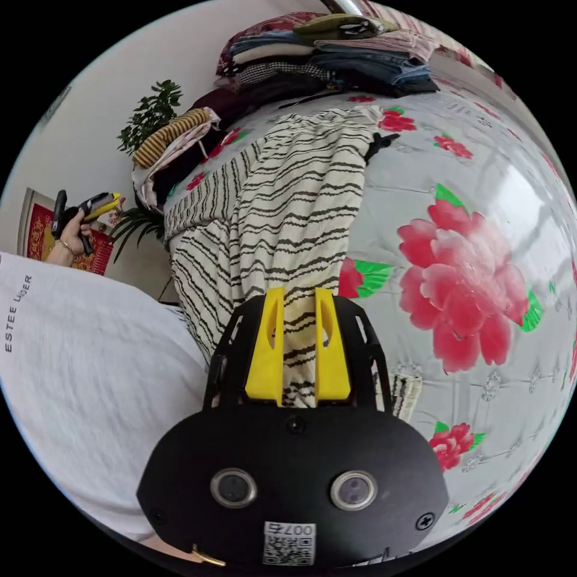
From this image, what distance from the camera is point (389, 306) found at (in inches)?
7.05

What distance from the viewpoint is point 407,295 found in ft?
0.56

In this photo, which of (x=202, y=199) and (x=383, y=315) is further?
(x=202, y=199)

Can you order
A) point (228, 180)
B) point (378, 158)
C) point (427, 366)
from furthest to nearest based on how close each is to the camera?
point (228, 180) > point (378, 158) > point (427, 366)

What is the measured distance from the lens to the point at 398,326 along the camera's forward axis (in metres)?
0.17

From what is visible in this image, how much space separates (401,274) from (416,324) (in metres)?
0.06

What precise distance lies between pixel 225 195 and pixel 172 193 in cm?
50.0

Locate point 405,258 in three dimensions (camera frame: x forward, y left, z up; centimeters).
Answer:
(18.0, -14.4, 4.4)

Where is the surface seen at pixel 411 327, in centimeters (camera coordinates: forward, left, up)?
(16.4, -13.9, -3.9)

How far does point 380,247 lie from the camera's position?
0.638 ft

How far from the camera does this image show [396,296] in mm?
178

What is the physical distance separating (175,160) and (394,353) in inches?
35.94

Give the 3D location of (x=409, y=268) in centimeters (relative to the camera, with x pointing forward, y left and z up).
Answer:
(17.7, -14.6, 3.1)

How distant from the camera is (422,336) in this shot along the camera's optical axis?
156 millimetres

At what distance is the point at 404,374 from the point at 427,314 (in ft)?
0.24

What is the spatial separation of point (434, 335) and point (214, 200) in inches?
19.69

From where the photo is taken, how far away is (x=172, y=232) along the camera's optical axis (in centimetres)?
43.3

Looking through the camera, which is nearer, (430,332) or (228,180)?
(430,332)

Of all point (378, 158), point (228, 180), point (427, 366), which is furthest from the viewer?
point (228, 180)

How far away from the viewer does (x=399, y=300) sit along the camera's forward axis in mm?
175

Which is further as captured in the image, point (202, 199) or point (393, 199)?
point (202, 199)

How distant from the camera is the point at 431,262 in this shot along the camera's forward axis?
165 millimetres

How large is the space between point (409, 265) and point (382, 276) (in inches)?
1.49
